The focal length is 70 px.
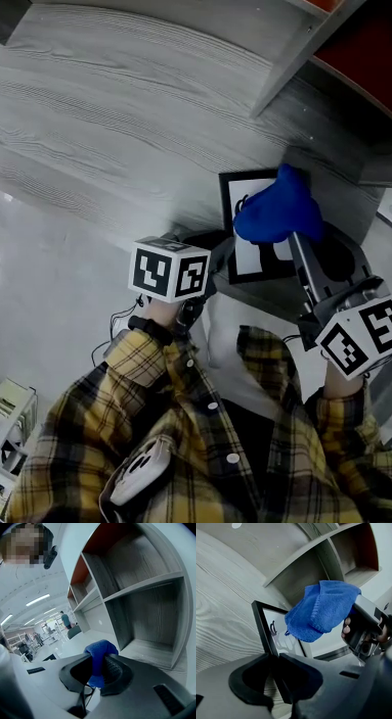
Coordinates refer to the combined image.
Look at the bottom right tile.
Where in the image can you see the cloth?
(321, 614)

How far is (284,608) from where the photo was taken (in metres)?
0.271

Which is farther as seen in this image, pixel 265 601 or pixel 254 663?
pixel 265 601

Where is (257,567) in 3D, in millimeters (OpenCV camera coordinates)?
(-155, -254, 246)

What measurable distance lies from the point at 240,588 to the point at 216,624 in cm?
9.9

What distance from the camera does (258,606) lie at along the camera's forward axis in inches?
4.74

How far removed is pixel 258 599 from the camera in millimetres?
150

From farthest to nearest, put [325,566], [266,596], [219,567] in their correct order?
[325,566] → [266,596] → [219,567]

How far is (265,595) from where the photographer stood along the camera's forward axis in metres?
0.192

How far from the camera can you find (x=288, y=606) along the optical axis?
0.338 m

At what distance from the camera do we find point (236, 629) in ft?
0.230

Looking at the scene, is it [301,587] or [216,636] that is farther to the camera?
[301,587]

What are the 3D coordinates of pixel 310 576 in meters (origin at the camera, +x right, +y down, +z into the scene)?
(0.096, -0.233, 0.339)

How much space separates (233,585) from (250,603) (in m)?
0.053

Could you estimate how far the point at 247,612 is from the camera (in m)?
0.099

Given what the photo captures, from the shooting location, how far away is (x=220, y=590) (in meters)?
0.064

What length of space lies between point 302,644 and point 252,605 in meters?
0.183

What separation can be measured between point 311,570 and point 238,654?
424mm
